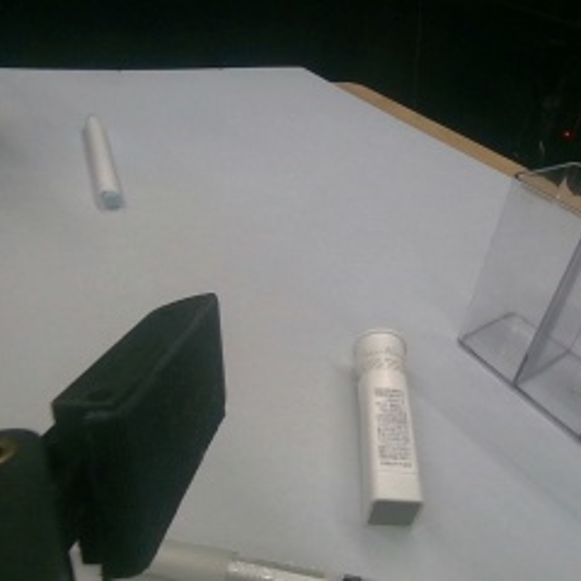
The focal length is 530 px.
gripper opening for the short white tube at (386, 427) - 2.1 cm
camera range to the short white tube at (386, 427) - 21.0 cm
